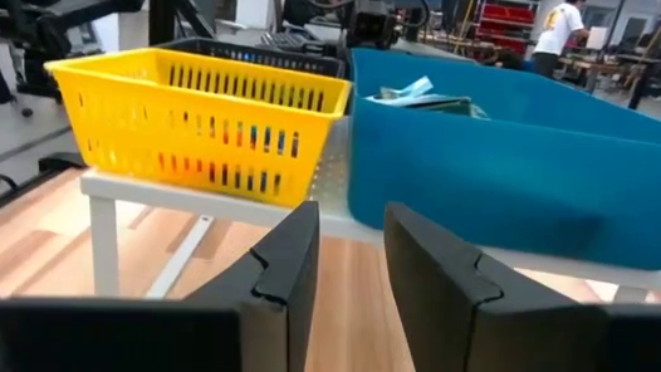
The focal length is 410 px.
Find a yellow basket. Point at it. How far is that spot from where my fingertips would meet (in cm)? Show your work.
Where the fingertips would meet: at (352, 217), depth ≈ 10.9 cm
Yellow basket: at (194, 121), depth ≈ 20.7 cm
Forward = object depth − fingertip depth = 20.7 − 10.9 = 9.8 cm
Right of the fingertips ≈ -7.1 cm
Down from the fingertips ≈ -3.2 cm
Distance = √(forward² + right² + down²) = √(9.8² + (-7.1)² + (-3.2)²) = 12.5 cm
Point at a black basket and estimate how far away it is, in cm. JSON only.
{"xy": [322, 65], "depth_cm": 54.4}
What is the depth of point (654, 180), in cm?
18.5
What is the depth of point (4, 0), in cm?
62.4
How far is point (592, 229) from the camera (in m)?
0.200
